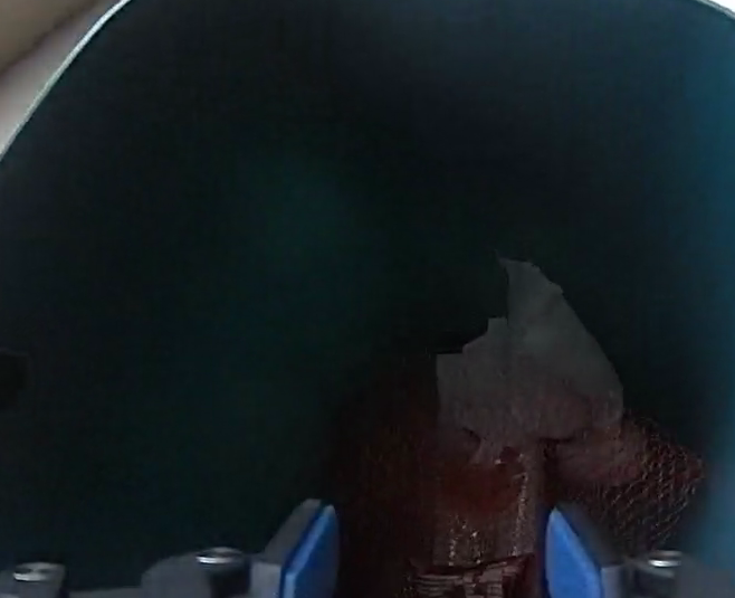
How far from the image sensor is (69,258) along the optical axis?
0.803 ft

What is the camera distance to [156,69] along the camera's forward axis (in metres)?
0.23

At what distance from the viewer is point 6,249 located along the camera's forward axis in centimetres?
22.6

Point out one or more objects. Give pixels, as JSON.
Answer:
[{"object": "red wrapper", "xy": [479, 571]}]

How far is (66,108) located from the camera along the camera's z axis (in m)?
0.22

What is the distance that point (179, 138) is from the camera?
253 mm

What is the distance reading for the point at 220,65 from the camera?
242mm
